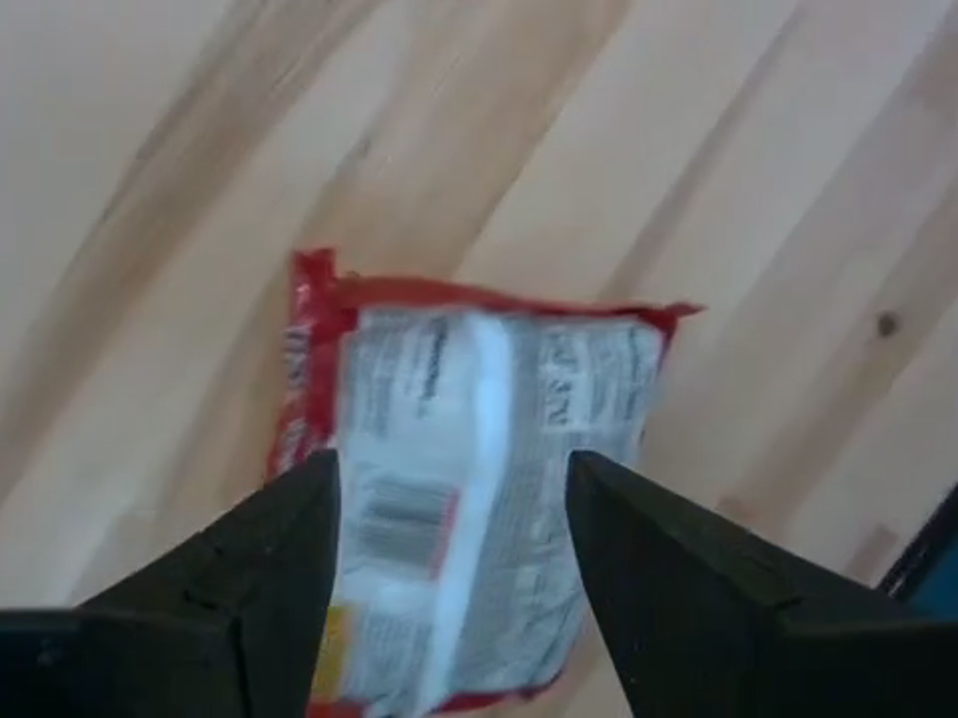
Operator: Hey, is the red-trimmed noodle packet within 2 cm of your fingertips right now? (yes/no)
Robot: no
